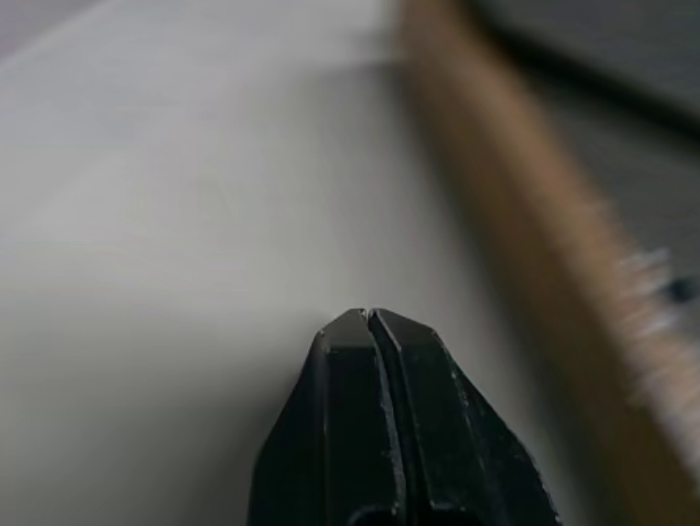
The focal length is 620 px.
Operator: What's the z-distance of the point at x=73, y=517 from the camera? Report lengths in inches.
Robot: 3.1 in
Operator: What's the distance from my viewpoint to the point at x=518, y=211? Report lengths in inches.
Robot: 4.3 in
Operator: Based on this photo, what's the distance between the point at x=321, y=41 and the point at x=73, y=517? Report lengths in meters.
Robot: 0.136 m
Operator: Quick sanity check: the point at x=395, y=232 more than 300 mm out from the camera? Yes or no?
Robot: No
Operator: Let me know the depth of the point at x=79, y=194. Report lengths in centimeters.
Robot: 12.1 cm
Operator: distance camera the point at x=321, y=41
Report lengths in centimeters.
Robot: 17.3 cm
